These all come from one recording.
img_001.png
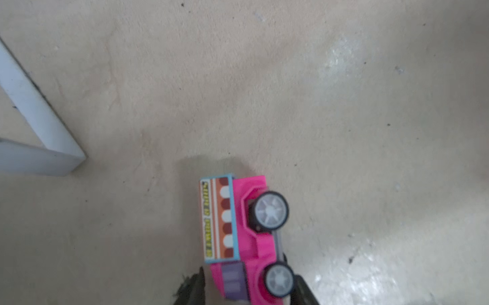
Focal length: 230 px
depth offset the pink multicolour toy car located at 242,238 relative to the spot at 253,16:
-4.3 cm.
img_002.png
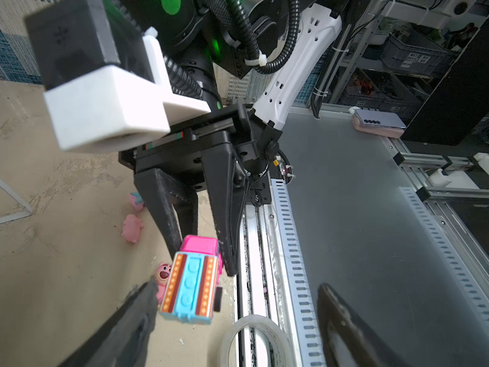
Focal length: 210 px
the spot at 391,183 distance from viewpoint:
59.7 cm.
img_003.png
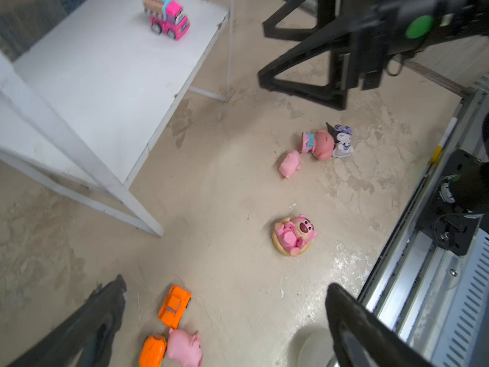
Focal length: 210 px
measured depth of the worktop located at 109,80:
21.4 cm.
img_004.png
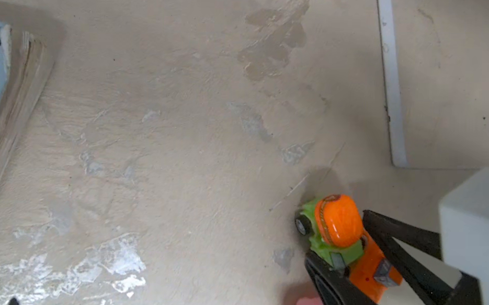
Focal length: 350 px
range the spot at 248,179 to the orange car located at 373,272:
10.4 cm.
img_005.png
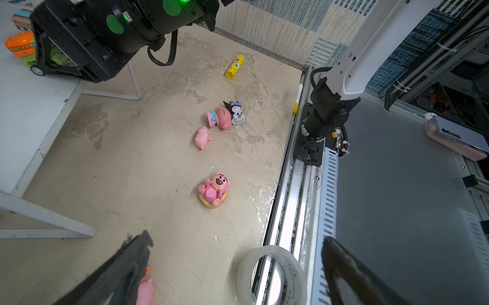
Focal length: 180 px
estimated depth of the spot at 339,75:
33.0 cm.
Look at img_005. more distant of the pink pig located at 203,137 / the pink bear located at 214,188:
The pink pig.
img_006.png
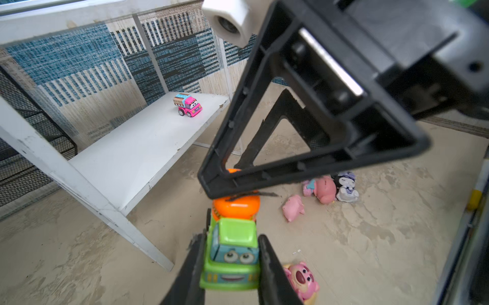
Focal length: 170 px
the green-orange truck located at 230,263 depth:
7.7 cm.
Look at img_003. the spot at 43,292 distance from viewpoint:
26.6 cm.
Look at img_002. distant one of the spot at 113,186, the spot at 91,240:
The spot at 113,186.
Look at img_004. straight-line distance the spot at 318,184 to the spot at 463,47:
17.7 cm.
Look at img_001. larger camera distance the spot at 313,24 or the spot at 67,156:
The spot at 313,24.
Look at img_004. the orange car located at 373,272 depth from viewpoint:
26.0 cm.
